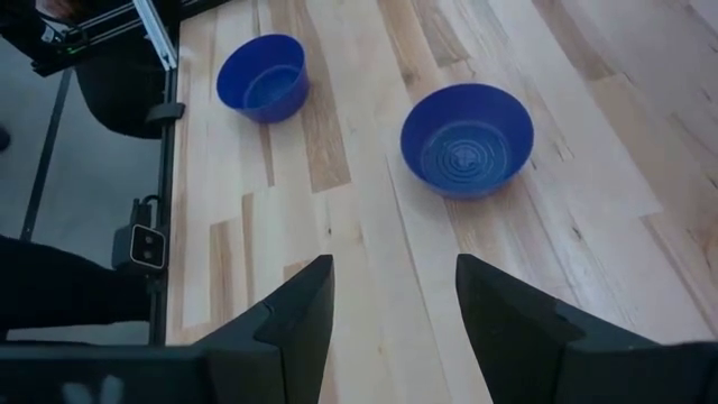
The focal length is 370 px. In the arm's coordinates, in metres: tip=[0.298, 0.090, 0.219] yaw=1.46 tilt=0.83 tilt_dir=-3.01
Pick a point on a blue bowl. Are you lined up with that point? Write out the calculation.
Blue bowl: pixel (467, 132)
Where the gripper would land, going straight down: (439, 336)
Offset right in the picture ~ 0.045 m
Offset up in the picture ~ 0.198 m
Picture right, in the arm's axes = (cos(yaw), sin(yaw)) = (cos(1.46), sin(1.46)) = (0.111, 0.994)
Picture up, in the arm's axes = (-sin(yaw), cos(yaw)) = (-0.994, 0.111)
Move = offset right * picture right + offset up * picture up = 0.045 * (0.111, 0.994) + 0.198 * (-0.994, 0.111) = (-0.192, 0.067) m
New position = tip + move = (0.298, 0.090) + (-0.192, 0.067) = (0.106, 0.157) m
Distance to move = sqrt((-0.192)**2 + 0.067**2) = 0.203 m
Lined up (within 0.02 m)? 0.203 >= 0.02, so no
